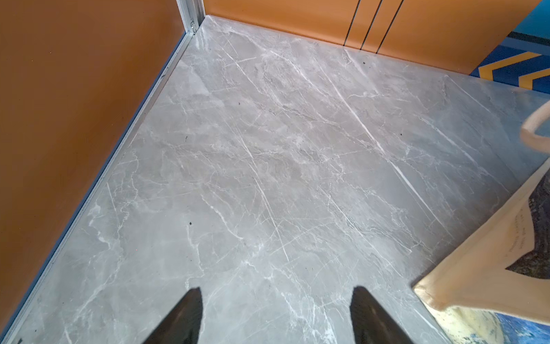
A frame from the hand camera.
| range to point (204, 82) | 41.3 centimetres. |
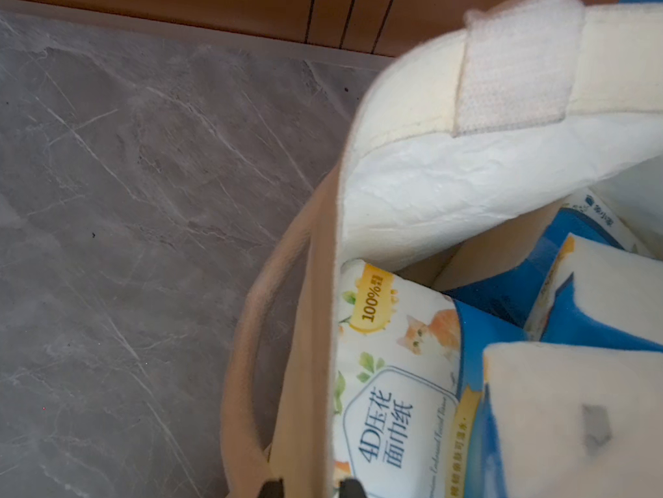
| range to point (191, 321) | 34.7 centimetres. |
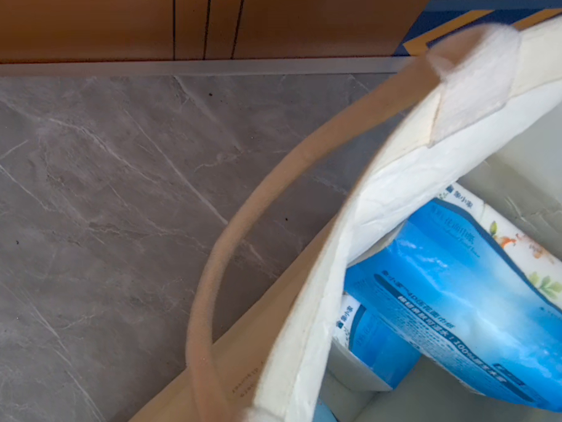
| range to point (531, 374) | 27.8 centimetres. |
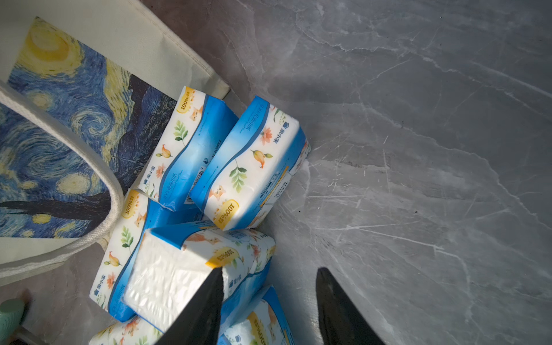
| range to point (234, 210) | 19.7 centimetres. |
